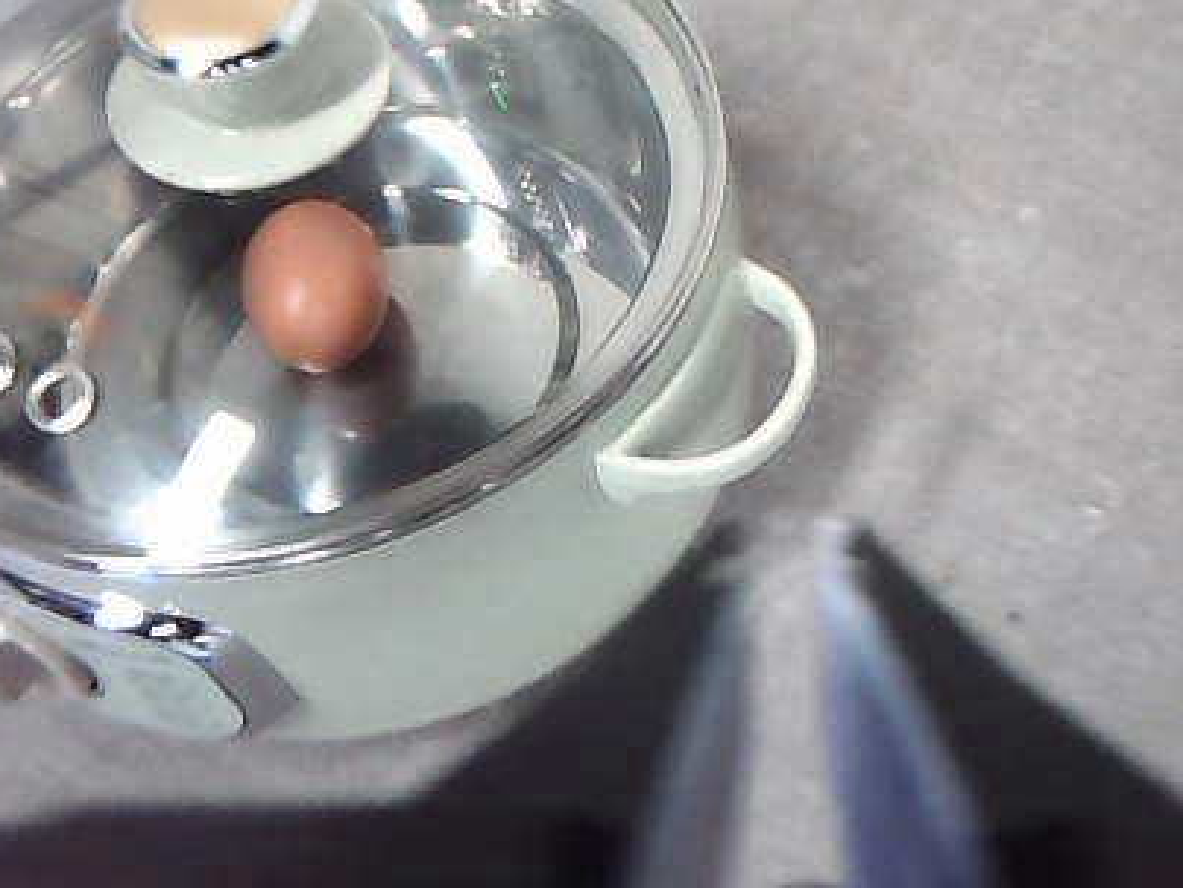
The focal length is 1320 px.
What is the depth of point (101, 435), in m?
0.41
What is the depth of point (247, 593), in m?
0.30
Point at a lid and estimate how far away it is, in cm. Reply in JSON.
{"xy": [171, 432], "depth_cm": 42.6}
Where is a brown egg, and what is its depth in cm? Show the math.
Position in the image: (314, 285)
Edges: (316, 200), (316, 370)
Apparent size = 370 - 200 = 170 px
Actual size ~ 5.3 cm
Depth = focal length * actual size / apparent size = 1320 * 5.3 / 170 = 41.2 cm
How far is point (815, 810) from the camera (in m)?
0.40
